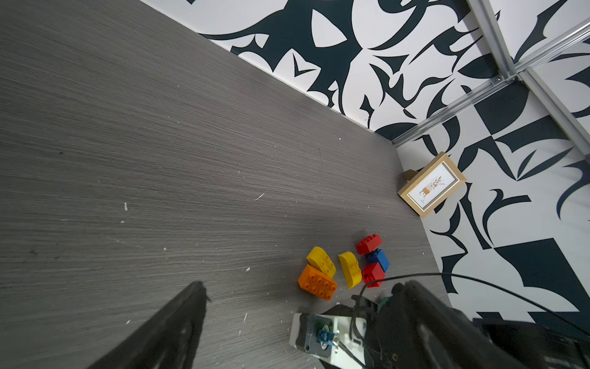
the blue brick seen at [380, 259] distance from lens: 18.6 inches
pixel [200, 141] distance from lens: 13.8 inches
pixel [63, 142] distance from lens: 9.6 inches
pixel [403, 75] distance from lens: 26.2 inches
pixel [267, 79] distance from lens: 21.3 inches
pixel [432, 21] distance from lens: 21.2 inches
